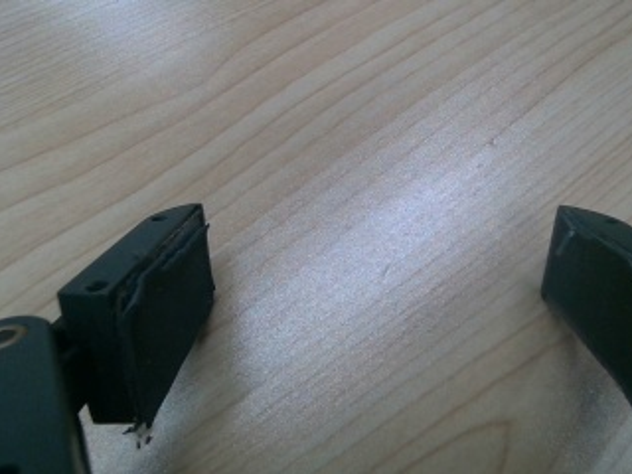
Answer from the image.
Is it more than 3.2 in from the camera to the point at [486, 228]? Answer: Yes.
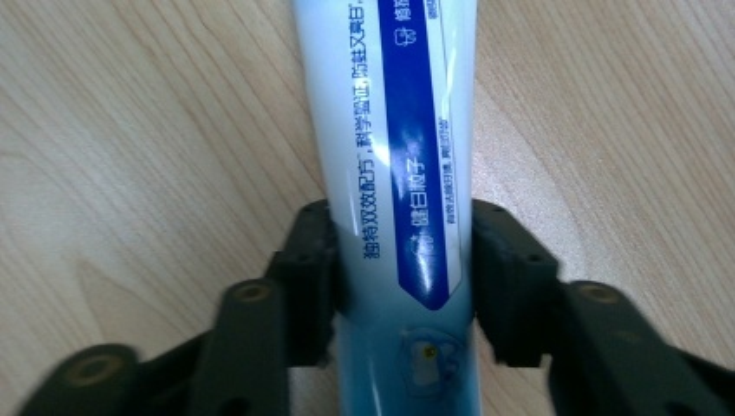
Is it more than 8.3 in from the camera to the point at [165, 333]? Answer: No.
